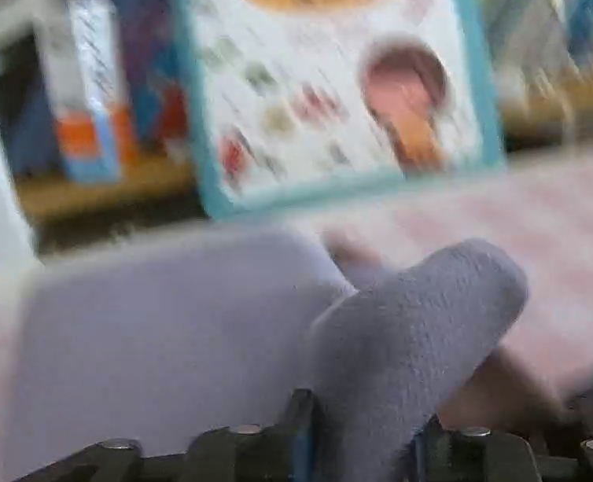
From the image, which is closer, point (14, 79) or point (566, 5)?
point (14, 79)

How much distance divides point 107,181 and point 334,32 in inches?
8.44

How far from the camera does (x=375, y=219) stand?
41.4cm

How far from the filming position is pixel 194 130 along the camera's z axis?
1.425 ft

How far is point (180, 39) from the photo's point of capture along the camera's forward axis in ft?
1.391

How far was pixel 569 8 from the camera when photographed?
0.524m

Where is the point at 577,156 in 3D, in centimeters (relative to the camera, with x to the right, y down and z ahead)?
(24.4, -7.6, 47.0)

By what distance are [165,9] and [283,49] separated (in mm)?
121

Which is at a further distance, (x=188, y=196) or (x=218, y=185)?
(x=188, y=196)

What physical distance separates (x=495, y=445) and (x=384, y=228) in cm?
31.7

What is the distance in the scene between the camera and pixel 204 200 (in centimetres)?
44.2

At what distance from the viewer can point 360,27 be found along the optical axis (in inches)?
17.19

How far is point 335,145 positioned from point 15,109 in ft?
0.952

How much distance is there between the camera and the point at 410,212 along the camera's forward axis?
0.416m

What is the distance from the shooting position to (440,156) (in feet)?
1.496

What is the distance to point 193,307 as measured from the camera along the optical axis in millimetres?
235

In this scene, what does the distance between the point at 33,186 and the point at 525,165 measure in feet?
1.375

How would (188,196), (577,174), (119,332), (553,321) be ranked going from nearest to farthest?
1. (119,332)
2. (553,321)
3. (577,174)
4. (188,196)

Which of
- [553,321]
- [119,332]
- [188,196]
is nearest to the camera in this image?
[119,332]

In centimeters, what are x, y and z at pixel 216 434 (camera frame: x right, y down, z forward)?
(-1.4, 3.3, 9.6)

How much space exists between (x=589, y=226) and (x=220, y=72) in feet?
0.945

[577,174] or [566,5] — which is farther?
[566,5]

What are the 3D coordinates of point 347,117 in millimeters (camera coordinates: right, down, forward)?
(38, -95, 444)
